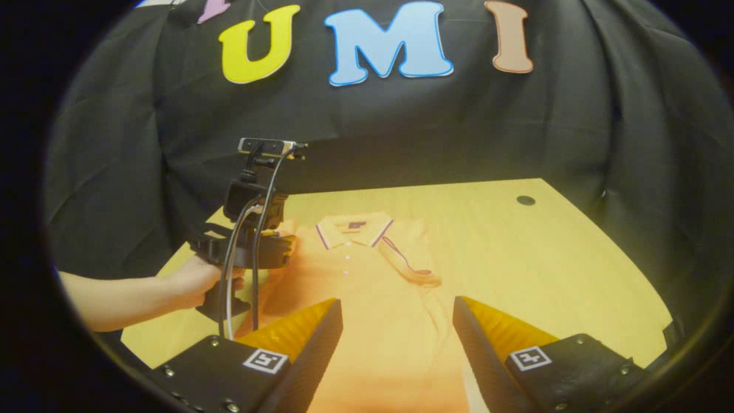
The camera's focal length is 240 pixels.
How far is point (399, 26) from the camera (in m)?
0.501
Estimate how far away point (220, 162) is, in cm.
65.0
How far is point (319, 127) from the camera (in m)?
0.631
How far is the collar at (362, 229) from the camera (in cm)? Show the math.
Real size ~ 15.6 cm
Edges: (318, 233), (387, 228)
Size in pixels = sqrt((387 - 318)**2 + (233 - 228)**2) = 69 px
Distance from the camera = focal length * real size / size in pixels = 240 * 15.6 / 69 = 54.3 cm
